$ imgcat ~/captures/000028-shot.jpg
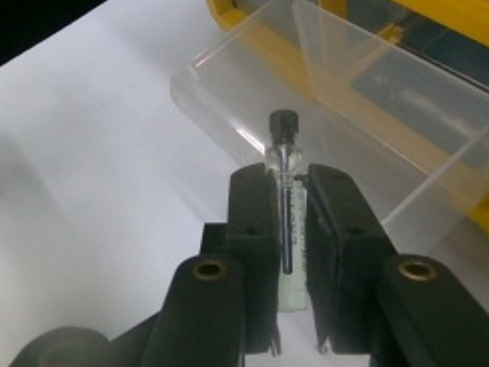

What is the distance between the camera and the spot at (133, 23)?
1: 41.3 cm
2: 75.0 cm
1: 41.3 cm

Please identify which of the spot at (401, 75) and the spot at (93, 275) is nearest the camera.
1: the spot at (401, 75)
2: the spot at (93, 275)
1: the spot at (401, 75)

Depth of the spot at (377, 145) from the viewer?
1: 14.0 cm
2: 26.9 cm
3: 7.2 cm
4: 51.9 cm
2: 26.9 cm

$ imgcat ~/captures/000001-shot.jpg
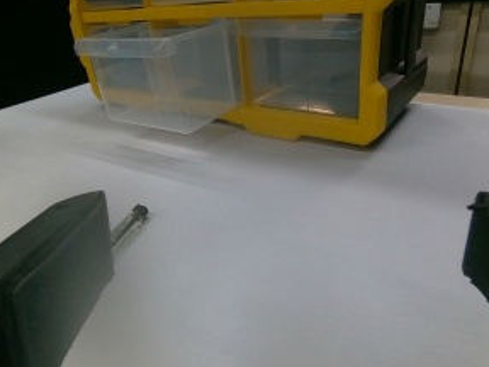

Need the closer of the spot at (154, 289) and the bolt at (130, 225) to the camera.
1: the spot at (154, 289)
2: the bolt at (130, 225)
1: the spot at (154, 289)

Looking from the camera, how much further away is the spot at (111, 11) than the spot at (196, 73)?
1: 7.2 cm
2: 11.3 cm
2: 11.3 cm

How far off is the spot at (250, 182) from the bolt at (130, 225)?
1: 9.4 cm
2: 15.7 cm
1: 9.4 cm

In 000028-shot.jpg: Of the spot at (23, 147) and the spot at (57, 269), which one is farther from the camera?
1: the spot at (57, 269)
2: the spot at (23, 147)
2: the spot at (23, 147)

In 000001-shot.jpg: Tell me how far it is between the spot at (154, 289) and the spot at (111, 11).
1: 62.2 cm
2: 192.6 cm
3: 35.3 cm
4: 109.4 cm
3: 35.3 cm

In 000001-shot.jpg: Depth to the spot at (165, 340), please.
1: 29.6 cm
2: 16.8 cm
2: 16.8 cm

